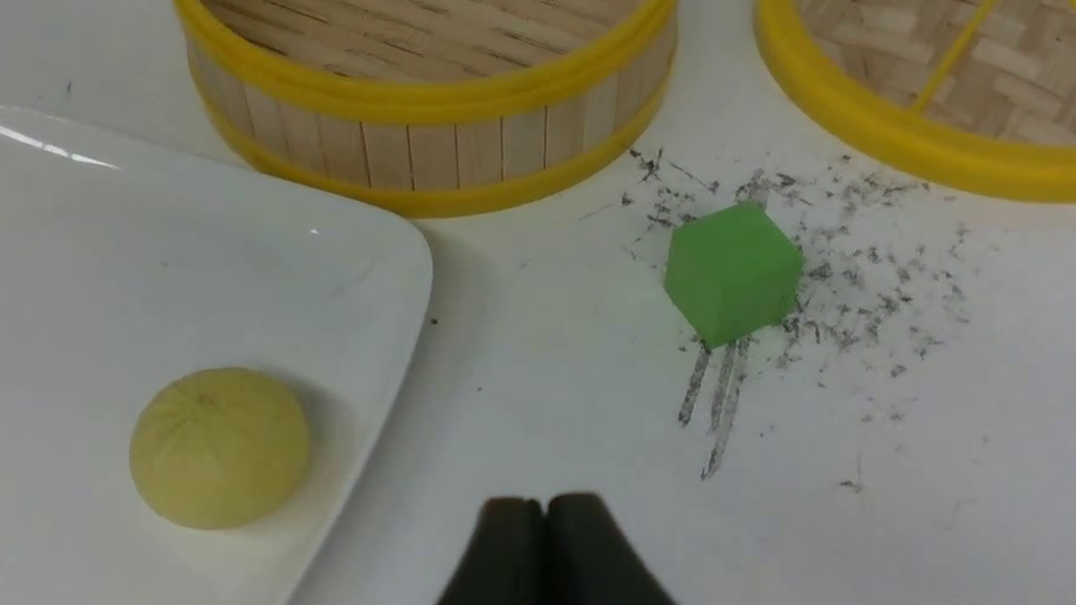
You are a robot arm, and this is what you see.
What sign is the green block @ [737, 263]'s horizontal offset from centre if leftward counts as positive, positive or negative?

negative

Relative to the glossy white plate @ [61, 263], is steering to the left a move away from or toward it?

toward

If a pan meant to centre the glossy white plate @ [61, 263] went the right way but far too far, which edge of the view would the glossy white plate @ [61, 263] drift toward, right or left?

right

